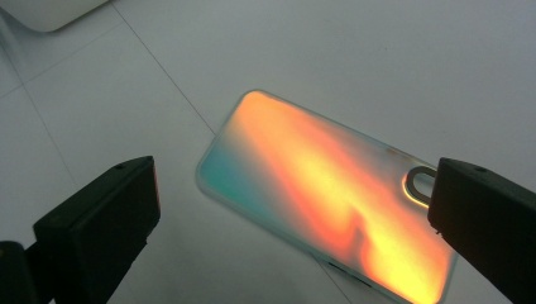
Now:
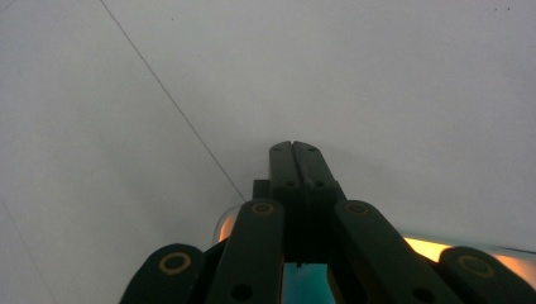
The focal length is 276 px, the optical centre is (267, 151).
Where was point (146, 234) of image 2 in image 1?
[167, 183]
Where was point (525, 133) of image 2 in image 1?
[400, 115]
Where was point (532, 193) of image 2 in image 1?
[406, 147]
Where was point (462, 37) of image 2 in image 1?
[363, 64]
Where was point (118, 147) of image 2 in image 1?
[150, 130]
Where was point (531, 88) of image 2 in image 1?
[402, 90]
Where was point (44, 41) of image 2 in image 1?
[104, 67]
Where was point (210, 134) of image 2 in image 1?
[212, 120]
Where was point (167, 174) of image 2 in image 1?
[183, 144]
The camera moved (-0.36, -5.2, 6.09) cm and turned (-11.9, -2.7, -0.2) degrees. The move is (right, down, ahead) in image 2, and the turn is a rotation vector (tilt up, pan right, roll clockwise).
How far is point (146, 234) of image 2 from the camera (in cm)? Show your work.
Match in image 1: (167, 183)
Lens distortion: small
With the camera's turn undone = (167, 183) rotated by (11.9, 2.7, 0.2) degrees = (182, 125)
Shift in y = 125 − 234 = -109 px
Pixels from centre = 125 − 151 = -26 px
Depth = (focal length × move down − pixels from centre × move ahead) ÷ shift = (276 × (-5.2) − (-26) × 6.09) ÷ (-109) = (-1435.2 − (-158.34)) ÷ (-109) = -1276.86 ÷ (-109) = 11.7 cm
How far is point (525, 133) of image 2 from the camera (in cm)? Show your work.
Match in image 1: (400, 115)
Lens distortion: small
With the camera's turn undone = (400, 115) rotated by (11.9, 2.7, 0.2) degrees = (424, 53)
Shift in x = 424 − 525 = -101 px
Pixels from centre = 424 − 267 = 157 px
Depth = (focal length × move right − pixels from centre × move ahead) ÷ shift = (276 × (-0.36) − 157 × 6.09) ÷ (-101) = (-99.36 − 956.13) ÷ (-101) = -1055.49 ÷ (-101) = 10.5 cm
